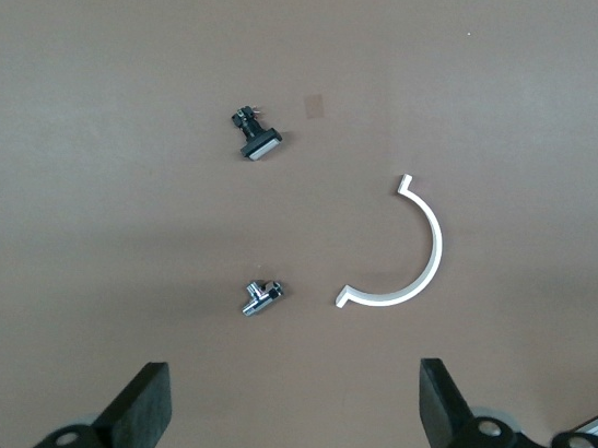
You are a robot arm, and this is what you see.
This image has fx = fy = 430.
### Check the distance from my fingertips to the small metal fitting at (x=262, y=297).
405 millimetres.

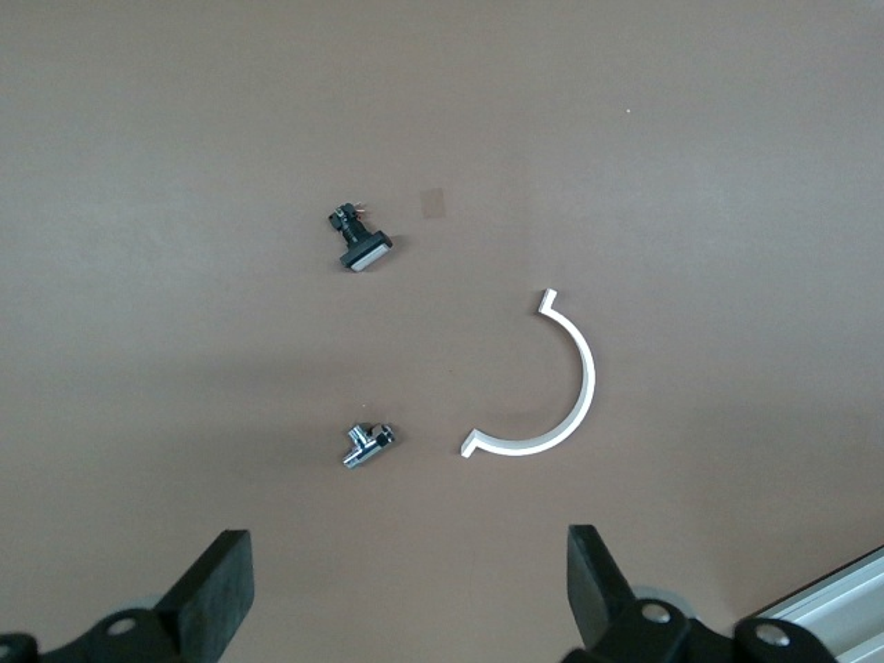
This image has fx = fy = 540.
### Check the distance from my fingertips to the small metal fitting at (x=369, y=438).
408 millimetres.

